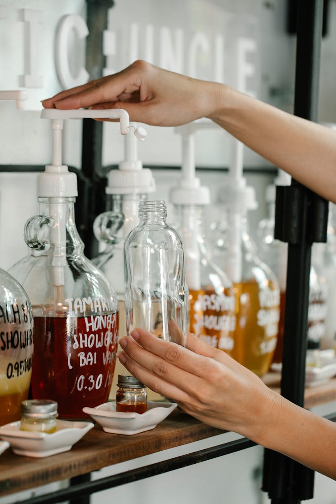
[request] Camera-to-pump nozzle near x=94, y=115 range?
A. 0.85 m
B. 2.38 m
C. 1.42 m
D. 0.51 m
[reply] C. 1.42 m
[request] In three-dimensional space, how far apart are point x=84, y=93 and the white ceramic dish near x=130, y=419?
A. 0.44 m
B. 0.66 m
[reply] A. 0.44 m
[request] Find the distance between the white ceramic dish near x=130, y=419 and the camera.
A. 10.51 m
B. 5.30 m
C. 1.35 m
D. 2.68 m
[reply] C. 1.35 m
